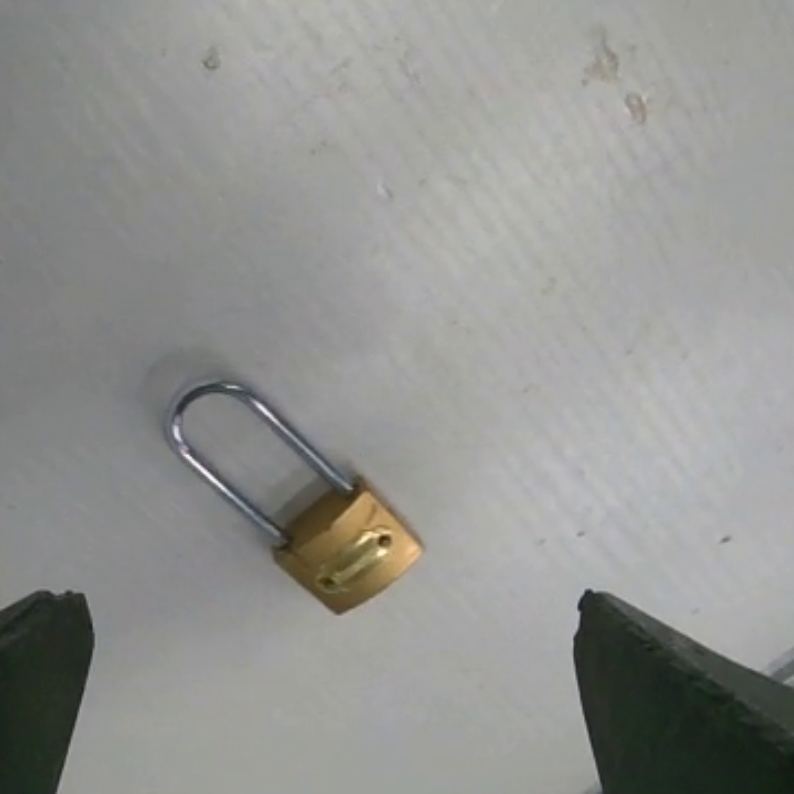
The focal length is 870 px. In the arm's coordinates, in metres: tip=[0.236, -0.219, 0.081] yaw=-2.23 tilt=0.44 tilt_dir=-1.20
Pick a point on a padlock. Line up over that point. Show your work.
Padlock: at (347, 545)
Going straight down, the gripper lands at: (262, 442)
Offset right in the picture ≈ 0.018 m
Offset up in the picture ≈ -0.025 m
Picture right, in the arm's axes = (cos(yaw), sin(yaw)) = (cos(-2.23), sin(-2.23)) = (-0.612, -0.790)
Picture up, in the arm's axes = (-sin(yaw), cos(yaw)) = (0.790, -0.612)
Move = offset right × picture right + offset up × picture up = 0.018 × (-0.612, -0.790) + (-0.025) × (0.790, -0.612) = (-0.031, 0.001) m
Goal = tip + move = (0.236, -0.219) + (-0.031, 0.001) = (0.205, -0.218) m
Distance to move = √((-0.031)² + 0.001²) = 0.031 m
Already lined up (within 0.02 m)? 0.031 ≥ 0.02, so no
